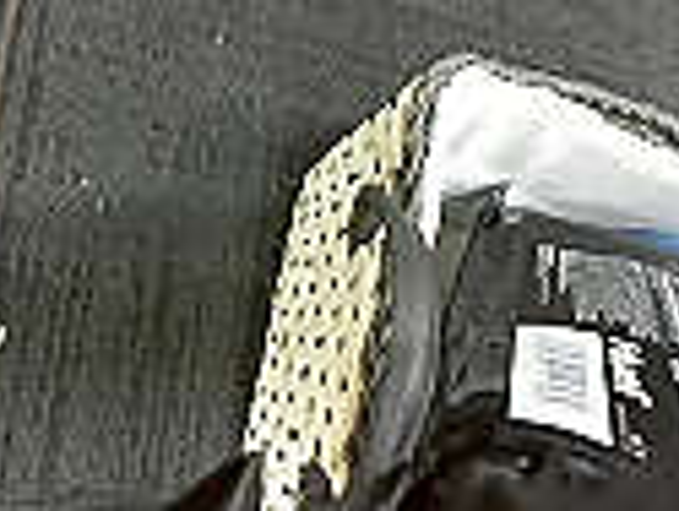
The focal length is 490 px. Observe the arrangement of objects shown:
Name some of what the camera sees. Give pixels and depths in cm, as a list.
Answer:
- cream perforated basket [328, 312]: 23.3 cm

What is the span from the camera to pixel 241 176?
0.350 m

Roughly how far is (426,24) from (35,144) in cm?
32.7

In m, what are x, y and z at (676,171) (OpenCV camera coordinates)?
(0.184, -0.046, 0.271)

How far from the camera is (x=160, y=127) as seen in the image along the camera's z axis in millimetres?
335

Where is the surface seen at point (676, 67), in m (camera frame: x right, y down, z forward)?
(0.371, -0.207, 0.550)

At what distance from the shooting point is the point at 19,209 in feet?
0.967

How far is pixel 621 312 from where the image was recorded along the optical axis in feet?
0.710

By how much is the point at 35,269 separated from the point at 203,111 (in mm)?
154

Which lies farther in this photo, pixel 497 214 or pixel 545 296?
pixel 497 214

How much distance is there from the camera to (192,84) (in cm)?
34.9

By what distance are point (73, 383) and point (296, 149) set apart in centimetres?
21.9

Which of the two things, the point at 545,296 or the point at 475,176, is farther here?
the point at 475,176

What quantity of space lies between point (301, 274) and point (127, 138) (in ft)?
0.506

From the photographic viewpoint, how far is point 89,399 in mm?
292

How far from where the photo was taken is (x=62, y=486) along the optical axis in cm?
28.0

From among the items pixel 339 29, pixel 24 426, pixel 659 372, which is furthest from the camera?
pixel 339 29

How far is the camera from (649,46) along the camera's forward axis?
54.0 centimetres
